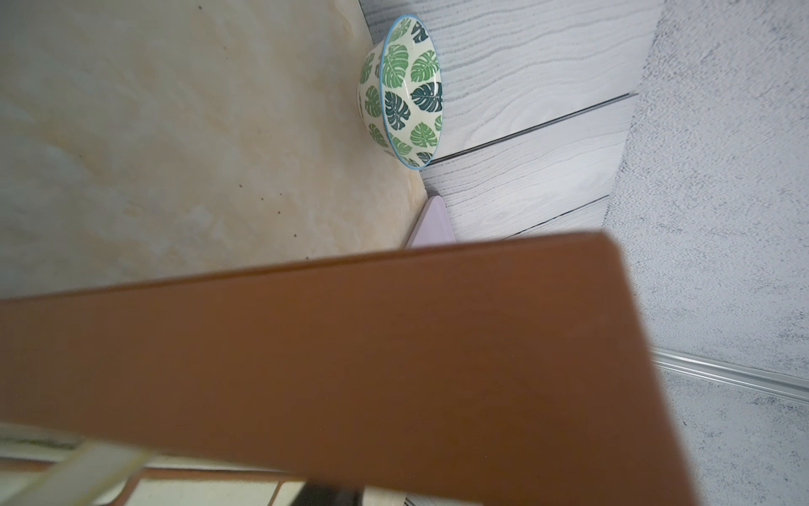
Q1. fingertips—the leaf-patterned bowl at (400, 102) distance?
A1. around 28.0 centimetres

